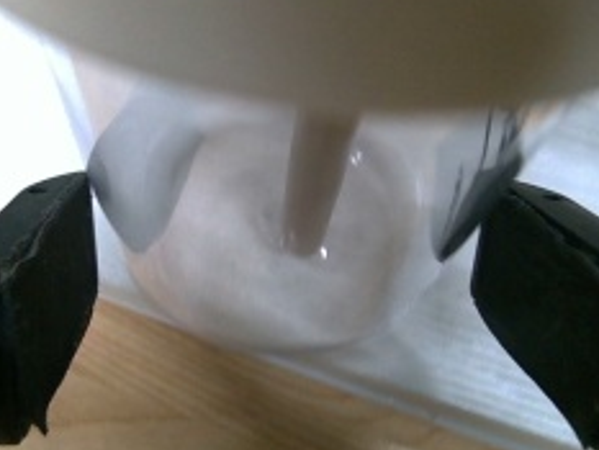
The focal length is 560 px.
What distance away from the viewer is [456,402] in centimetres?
11.7

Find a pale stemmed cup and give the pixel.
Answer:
(299, 160)

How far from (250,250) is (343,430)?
4.8 centimetres

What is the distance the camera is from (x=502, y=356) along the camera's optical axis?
0.404ft

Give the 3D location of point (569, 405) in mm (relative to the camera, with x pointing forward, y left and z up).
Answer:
(81, -36, -24)

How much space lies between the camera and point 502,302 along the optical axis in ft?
0.308

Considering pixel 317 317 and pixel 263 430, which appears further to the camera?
pixel 263 430

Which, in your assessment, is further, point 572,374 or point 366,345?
point 366,345

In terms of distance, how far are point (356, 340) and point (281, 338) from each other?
0.047 feet

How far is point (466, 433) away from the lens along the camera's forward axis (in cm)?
12.7

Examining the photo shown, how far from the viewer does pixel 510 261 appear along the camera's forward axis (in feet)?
0.300

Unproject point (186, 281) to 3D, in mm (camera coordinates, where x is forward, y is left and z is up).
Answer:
(109, 22, -11)

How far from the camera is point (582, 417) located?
0.257 ft

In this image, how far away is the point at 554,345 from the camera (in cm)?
8.3

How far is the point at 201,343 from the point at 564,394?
7.8 centimetres

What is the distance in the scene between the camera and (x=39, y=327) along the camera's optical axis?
71 mm

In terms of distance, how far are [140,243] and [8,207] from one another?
0.114 ft

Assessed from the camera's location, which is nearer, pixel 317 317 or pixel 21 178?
pixel 317 317
